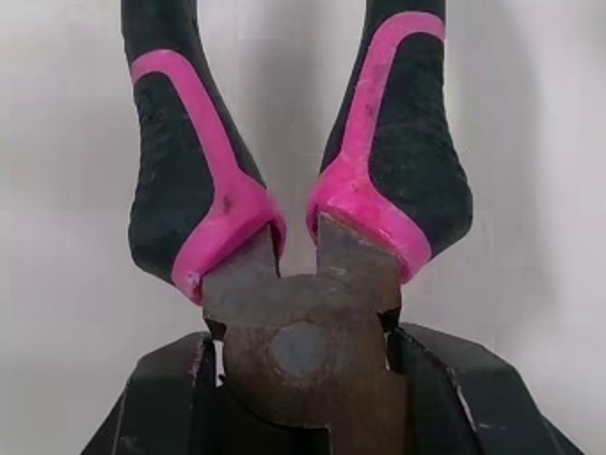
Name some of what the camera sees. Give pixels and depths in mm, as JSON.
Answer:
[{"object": "pink-and-black pliers", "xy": [306, 402], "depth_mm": 81}]

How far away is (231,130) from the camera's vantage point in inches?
4.13

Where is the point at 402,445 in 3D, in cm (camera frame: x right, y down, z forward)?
(1.2, 2.5, 8.0)

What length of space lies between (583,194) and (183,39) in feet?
0.277

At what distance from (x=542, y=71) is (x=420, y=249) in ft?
0.284

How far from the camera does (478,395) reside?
72 millimetres

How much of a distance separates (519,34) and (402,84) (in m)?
0.080

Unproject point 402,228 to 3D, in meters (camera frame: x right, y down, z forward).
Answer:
(0.013, 0.000, 0.094)

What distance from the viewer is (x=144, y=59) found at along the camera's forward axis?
0.110 metres

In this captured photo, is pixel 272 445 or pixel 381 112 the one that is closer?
pixel 272 445

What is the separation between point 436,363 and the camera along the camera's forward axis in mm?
79

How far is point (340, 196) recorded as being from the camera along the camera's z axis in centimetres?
9.5

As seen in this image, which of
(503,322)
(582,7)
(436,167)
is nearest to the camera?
(436,167)

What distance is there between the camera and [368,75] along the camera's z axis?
10.5 centimetres

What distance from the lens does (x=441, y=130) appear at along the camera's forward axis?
10.3cm

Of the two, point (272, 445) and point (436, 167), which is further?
point (436, 167)

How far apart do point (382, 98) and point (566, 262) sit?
5.5cm

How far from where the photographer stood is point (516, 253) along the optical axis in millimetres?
136
